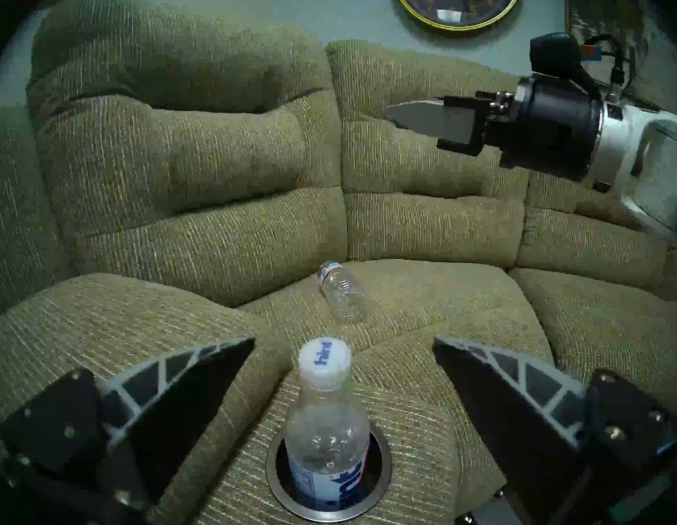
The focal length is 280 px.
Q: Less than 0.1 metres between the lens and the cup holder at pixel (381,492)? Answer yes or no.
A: No
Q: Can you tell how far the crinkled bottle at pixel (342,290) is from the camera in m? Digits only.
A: 0.557
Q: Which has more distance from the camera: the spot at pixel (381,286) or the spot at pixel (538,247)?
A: spot at pixel (538,247)
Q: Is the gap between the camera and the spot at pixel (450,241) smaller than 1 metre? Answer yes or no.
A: Yes
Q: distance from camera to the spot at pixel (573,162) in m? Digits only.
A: 0.178
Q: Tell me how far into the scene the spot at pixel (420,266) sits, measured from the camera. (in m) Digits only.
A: 0.787
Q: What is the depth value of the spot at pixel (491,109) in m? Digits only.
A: 0.177
